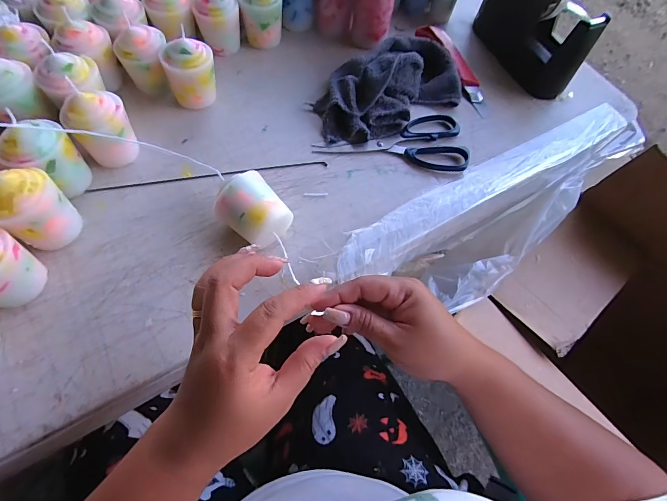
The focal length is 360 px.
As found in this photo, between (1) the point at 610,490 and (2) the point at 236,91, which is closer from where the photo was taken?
(1) the point at 610,490

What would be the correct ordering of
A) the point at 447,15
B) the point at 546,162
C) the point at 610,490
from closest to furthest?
the point at 610,490 < the point at 546,162 < the point at 447,15

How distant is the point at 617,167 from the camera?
49.8cm

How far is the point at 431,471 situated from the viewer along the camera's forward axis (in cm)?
38.5

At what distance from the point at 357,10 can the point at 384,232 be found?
328 mm

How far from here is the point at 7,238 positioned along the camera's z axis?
0.953 feet

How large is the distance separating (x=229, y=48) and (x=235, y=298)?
41.3cm

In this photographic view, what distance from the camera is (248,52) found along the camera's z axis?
50.3 centimetres

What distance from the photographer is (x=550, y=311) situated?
18.29 inches

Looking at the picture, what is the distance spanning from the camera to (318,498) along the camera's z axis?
32.5 cm

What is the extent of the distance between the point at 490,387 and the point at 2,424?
375mm

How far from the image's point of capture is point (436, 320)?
0.866ft

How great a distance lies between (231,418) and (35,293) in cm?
23.9

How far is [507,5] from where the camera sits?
1.625ft

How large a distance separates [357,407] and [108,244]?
0.32 metres

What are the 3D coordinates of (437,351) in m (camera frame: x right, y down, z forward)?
(0.076, 0.074, 0.261)

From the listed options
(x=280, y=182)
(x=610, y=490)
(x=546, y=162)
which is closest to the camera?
(x=610, y=490)

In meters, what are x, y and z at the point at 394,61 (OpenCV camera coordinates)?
(0.073, -0.227, 0.431)

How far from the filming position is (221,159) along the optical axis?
40.9 centimetres

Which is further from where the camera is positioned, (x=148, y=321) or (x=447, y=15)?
(x=447, y=15)

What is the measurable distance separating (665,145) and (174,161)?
2.05 meters

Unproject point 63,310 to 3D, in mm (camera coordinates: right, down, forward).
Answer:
(-241, 54, 320)

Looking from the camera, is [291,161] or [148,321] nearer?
[148,321]
